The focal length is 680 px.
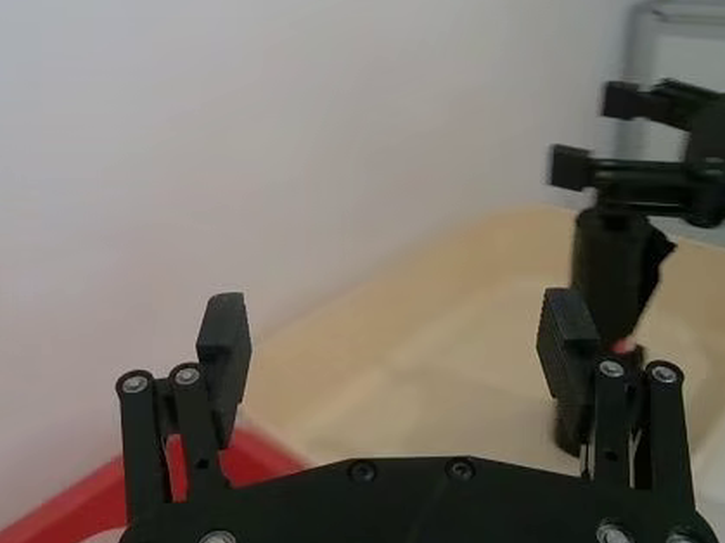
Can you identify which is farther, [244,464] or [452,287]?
[452,287]

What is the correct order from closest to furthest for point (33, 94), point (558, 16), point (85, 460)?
point (33, 94), point (85, 460), point (558, 16)

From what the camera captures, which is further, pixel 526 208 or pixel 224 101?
pixel 526 208

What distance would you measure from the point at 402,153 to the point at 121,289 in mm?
231

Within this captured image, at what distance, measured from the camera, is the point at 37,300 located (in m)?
0.382

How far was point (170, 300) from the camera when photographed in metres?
0.442

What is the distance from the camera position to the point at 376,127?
0.494 metres

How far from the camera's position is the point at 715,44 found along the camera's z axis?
0.629m

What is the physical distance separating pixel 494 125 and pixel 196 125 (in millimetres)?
287

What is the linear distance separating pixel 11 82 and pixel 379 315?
0.309 meters

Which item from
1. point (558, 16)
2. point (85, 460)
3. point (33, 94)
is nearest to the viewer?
point (33, 94)

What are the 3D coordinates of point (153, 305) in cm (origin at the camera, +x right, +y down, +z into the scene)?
(-13.2, 2.1, 43.5)

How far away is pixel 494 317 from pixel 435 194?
12.5 centimetres

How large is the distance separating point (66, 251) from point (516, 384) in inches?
13.24

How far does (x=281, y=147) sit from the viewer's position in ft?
1.464

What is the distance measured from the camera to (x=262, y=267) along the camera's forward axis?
481mm

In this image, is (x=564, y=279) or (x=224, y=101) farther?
(x=564, y=279)

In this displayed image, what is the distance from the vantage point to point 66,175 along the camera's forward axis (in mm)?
362

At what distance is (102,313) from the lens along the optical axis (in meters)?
0.414

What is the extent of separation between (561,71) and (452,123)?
14.9 centimetres

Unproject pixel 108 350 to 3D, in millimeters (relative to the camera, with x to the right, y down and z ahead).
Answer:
(-157, 48, 426)

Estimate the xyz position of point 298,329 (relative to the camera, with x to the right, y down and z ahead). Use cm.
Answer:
(-4.5, 4.0, 48.5)

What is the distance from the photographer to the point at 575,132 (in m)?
0.682
